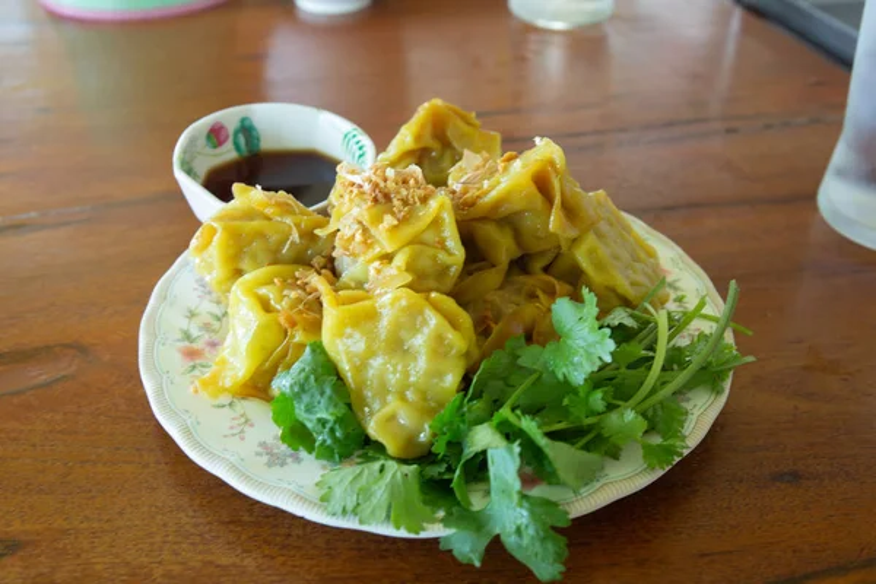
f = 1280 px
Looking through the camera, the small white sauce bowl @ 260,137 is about 55.4 centimeters away.
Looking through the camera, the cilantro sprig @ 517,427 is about 38.4 centimeters away.
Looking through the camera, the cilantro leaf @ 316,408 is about 39.9 centimeters away.
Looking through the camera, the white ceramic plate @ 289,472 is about 39.4 centimeters away.
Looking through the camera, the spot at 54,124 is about 65.6 centimeters away.
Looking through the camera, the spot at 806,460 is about 42.8 centimeters away.
